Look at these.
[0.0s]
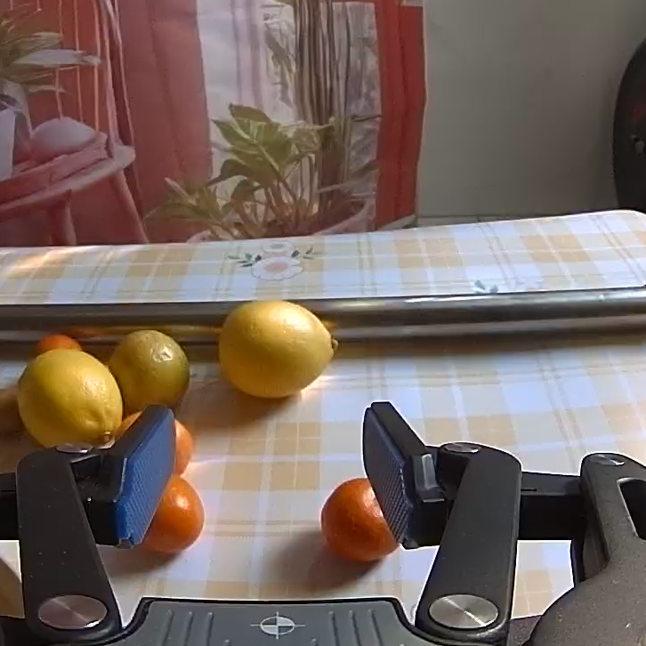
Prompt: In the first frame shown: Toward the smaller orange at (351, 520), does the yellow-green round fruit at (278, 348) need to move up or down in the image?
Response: down

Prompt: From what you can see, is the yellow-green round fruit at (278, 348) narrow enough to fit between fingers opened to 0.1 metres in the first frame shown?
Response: yep

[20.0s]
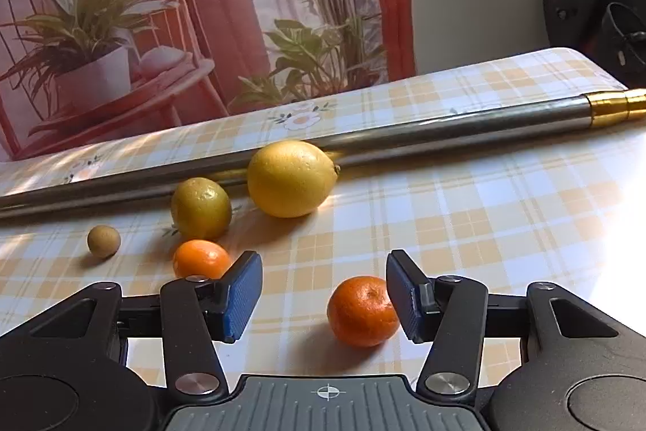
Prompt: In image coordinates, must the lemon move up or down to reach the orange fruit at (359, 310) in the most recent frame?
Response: down

